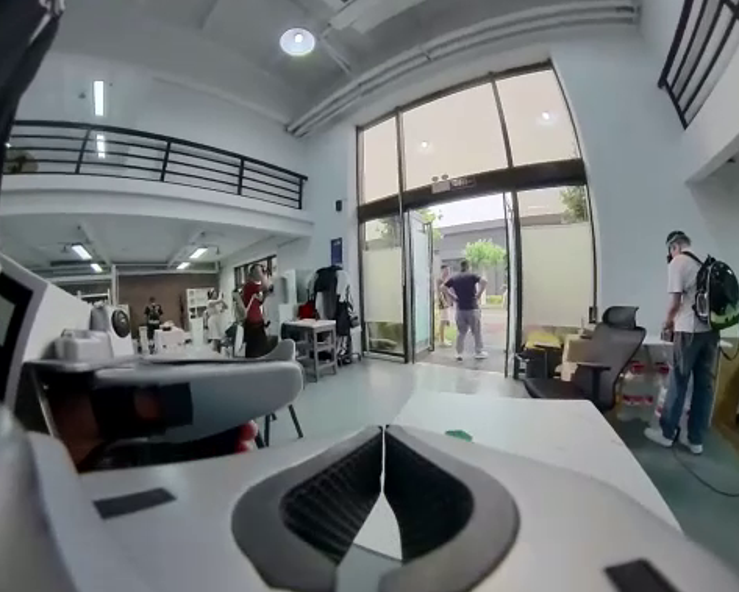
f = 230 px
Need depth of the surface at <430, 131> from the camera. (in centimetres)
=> 332.3 cm, roughly.
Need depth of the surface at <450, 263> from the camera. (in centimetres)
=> 373.8 cm, roughly.
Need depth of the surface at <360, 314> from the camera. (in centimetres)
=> 419.7 cm, roughly.
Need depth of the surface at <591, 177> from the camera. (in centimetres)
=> 188.0 cm, roughly.
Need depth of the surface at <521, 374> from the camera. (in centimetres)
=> 259.3 cm, roughly.
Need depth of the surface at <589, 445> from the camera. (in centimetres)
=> 40.8 cm, roughly.
